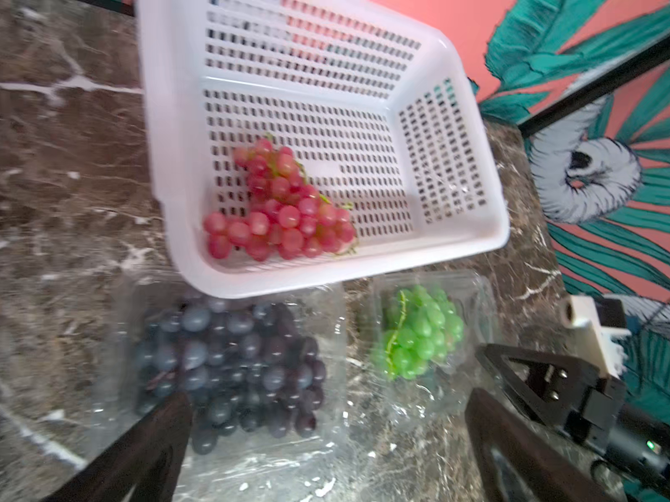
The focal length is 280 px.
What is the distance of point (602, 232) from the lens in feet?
1.920

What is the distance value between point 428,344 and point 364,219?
156 mm

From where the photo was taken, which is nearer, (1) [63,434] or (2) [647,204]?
(1) [63,434]

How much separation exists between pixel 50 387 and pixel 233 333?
0.452ft

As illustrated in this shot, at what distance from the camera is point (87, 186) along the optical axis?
233 mm

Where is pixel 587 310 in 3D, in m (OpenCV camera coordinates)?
(0.268, 0.059, 0.312)

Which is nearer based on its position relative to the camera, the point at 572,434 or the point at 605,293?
the point at 572,434

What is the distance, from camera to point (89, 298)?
219mm

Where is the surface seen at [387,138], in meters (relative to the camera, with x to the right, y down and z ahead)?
(0.076, -0.155, 0.412)

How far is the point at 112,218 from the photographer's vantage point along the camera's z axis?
0.237 metres

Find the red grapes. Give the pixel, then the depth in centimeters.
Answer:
[282, 208], 24.1 centimeters

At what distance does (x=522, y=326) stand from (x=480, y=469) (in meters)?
0.472

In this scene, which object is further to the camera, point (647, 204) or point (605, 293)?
point (605, 293)

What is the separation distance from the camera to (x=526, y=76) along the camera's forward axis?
0.536 m

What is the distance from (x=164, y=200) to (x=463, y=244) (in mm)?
260

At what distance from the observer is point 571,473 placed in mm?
63

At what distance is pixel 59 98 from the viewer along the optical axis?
23.6 centimetres

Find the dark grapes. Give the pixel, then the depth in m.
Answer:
(231,361), 0.199 m

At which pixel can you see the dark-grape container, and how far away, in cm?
[336, 331], 31.5 cm

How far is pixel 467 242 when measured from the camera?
292 mm
